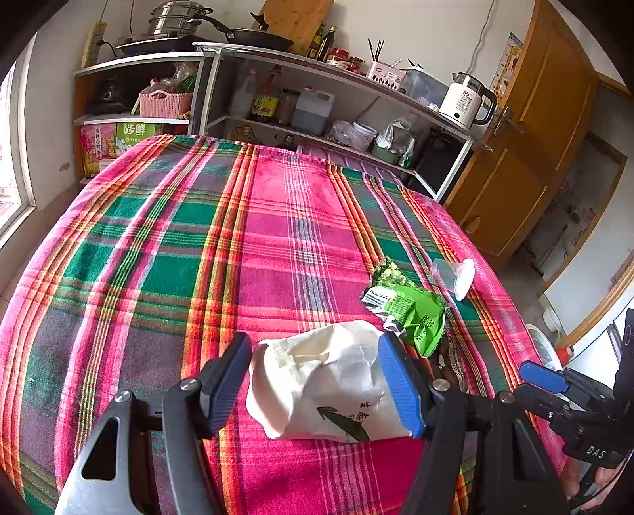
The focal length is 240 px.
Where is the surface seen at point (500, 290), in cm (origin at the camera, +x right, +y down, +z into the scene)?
(29.1, 2.7, 29.8)

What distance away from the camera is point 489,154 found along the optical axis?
81.3 cm

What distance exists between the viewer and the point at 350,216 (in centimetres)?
28.0

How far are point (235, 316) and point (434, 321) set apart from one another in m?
0.141

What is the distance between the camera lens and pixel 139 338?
0.110 meters

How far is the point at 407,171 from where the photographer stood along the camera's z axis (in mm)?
1107

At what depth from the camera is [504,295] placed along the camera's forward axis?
0.292 m

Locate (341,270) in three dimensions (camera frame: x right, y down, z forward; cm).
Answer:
(2.4, -0.2, 20.7)

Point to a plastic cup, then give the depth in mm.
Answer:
(454, 275), 230 mm

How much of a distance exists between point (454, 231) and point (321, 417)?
400 mm

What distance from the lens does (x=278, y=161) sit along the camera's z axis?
338 millimetres

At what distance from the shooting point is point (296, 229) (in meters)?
0.227

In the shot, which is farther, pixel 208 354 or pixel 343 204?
pixel 343 204

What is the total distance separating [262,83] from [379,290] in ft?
3.518

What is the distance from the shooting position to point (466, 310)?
0.755ft

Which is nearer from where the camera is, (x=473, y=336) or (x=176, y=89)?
(x=473, y=336)

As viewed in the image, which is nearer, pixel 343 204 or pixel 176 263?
pixel 176 263

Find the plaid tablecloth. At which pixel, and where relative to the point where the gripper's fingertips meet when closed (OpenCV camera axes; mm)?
(198, 238), offset (-91, -62, 48)

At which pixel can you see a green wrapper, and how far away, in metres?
(408, 305), 0.169 metres

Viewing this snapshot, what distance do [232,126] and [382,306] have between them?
117.7 centimetres

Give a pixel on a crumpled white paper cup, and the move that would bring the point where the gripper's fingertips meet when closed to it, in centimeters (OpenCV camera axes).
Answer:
[324, 384], offset (0.5, 1.5, -3.0)
